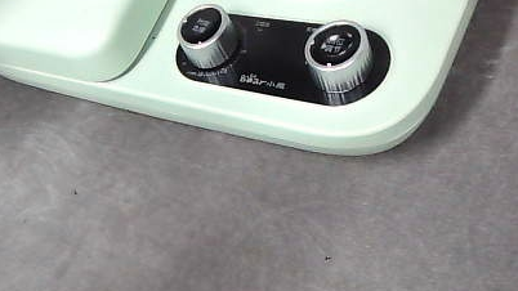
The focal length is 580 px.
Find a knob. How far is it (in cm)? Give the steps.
Position in the image: (208, 35)
Edges: (191, 10), (223, 62)
Span in the image = √((223 - 191)² + (62 - 10)²) = 61 px
True span ≈ 3.7 cm
Depth = focal length · true span / span in the image = 580 · 3.7 / 61 = 35.2 cm
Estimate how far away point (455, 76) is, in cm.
35.4
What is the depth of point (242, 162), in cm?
39.2
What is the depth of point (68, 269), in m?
0.416
